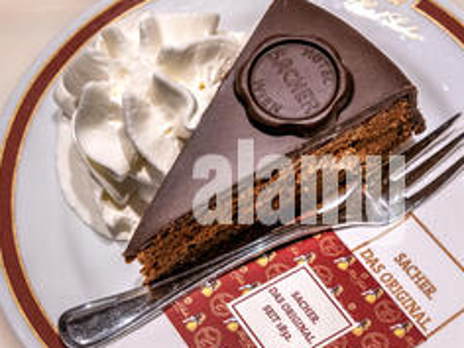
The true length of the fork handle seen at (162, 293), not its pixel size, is 9.8cm.
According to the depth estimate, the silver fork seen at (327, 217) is 36.7cm from the camera.
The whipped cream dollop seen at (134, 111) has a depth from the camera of 36.1cm.
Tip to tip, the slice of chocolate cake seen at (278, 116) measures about 11.4cm.
